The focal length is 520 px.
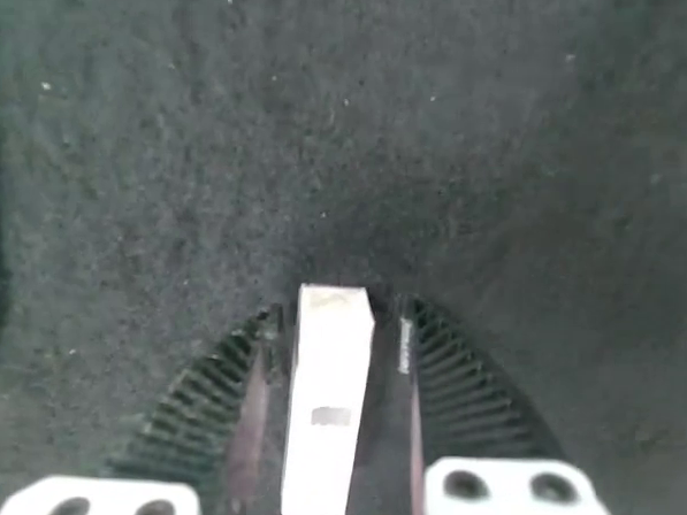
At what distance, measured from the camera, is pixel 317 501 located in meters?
0.138

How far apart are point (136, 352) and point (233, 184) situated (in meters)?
0.051

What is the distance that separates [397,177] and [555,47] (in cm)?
4.0

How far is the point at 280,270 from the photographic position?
12.1 cm

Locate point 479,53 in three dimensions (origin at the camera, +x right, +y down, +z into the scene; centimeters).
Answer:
(2.7, -4.0, 10.4)

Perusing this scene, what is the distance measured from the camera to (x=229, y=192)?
0.114 metres

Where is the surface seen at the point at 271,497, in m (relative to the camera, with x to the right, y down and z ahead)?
(-0.021, 0.069, 0.151)

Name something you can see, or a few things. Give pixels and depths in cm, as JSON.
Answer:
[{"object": "small white block", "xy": [328, 419], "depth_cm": 12.6}]

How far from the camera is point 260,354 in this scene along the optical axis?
0.371 feet

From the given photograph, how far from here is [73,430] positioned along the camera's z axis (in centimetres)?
13.8

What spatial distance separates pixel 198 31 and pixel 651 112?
93 mm

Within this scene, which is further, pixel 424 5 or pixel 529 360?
pixel 529 360

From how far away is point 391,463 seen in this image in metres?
0.146

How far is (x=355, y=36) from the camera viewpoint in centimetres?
10.2

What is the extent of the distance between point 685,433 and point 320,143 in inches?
5.00

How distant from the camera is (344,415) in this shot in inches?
4.93
